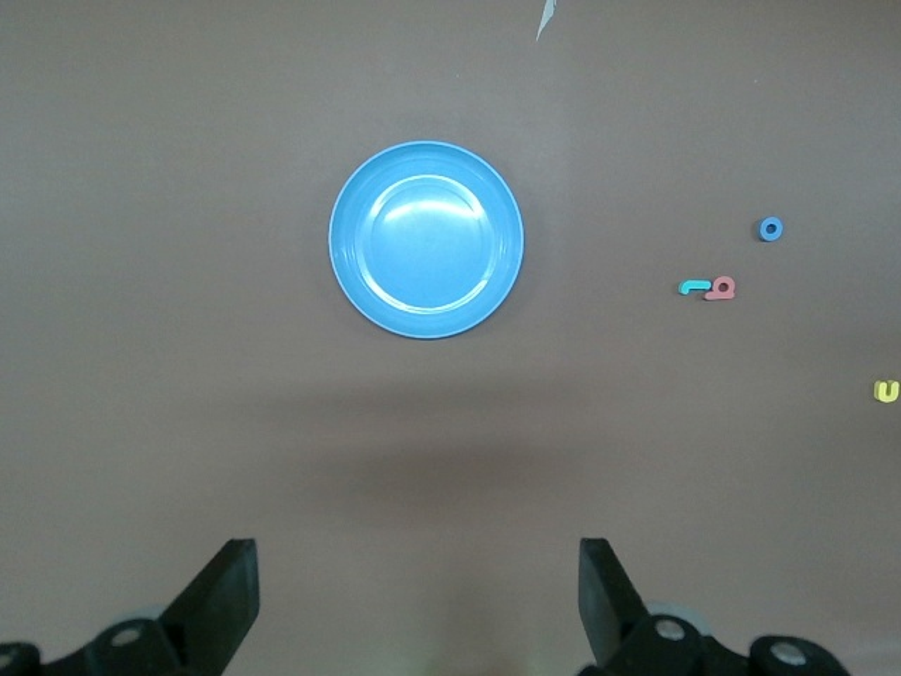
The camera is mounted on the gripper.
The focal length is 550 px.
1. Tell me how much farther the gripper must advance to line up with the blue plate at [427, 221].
around 42 centimeters
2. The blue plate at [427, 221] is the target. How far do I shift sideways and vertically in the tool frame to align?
left 2 centimeters, up 15 centimeters
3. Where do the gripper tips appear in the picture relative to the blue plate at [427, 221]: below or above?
below
